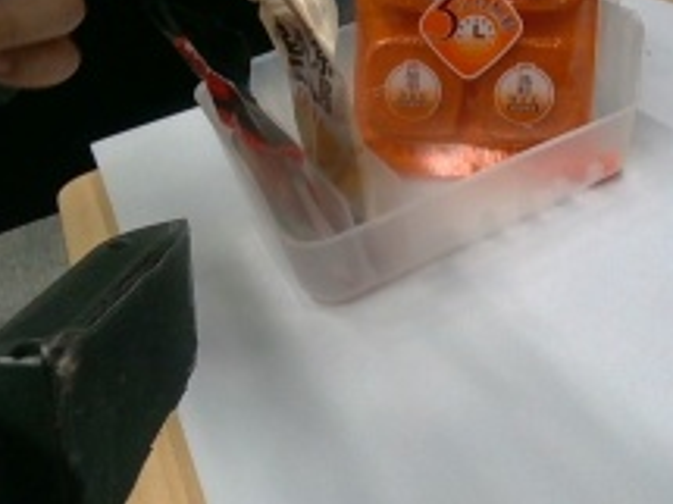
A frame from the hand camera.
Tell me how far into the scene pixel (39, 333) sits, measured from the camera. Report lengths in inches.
3

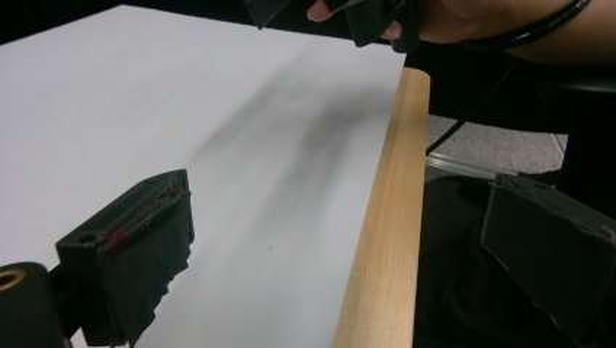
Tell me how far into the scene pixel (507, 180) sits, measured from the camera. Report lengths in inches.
3

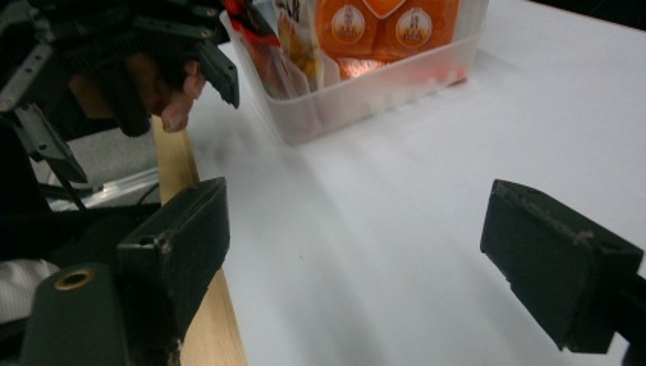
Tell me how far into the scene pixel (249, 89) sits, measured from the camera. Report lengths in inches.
16

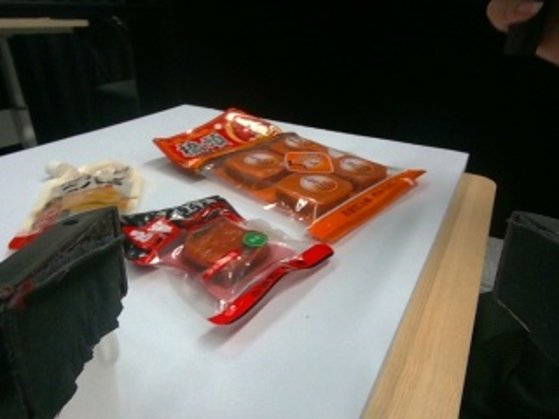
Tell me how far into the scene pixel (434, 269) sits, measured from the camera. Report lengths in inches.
13

